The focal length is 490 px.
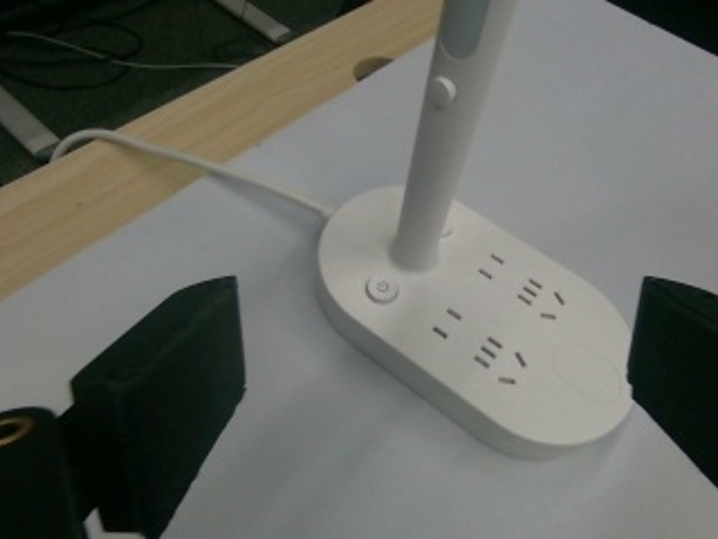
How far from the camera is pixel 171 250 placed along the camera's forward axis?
0.947ft

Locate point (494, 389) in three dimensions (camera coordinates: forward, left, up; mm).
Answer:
(221, -63, -56)

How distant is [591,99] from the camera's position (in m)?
0.389

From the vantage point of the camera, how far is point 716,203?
1.103 ft

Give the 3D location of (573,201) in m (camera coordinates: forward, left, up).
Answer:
(0.328, -0.149, 0.048)

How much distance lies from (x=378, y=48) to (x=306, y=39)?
0.064 m

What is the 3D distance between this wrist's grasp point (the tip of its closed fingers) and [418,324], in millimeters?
126

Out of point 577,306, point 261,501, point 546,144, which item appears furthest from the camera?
point 546,144

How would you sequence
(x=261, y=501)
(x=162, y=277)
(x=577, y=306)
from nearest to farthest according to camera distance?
(x=261, y=501)
(x=577, y=306)
(x=162, y=277)

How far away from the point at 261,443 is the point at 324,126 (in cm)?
22.0

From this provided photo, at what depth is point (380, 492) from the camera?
0.735 ft

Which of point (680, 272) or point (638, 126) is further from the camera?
point (638, 126)

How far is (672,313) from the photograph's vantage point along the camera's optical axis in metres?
0.080

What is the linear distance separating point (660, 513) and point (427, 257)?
0.168 meters

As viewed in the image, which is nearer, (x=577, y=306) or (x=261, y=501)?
(x=261, y=501)

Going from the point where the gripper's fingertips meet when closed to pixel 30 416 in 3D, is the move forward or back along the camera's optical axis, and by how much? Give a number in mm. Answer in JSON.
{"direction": "back", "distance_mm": 48}

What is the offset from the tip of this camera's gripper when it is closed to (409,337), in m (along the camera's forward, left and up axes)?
(0.121, -0.007, -0.025)

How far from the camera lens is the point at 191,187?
1.032ft

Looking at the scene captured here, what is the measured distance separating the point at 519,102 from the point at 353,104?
0.437ft

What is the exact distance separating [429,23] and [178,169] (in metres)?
0.276

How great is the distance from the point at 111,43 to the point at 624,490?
5.878ft

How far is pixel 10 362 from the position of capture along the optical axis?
25.0 centimetres

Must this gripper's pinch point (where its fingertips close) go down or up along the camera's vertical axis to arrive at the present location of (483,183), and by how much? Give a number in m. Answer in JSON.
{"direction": "up", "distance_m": 0.067}

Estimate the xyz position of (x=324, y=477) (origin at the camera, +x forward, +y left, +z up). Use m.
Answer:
(0.227, 0.016, -0.096)

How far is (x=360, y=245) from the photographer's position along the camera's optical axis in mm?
260

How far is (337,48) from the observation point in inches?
16.96
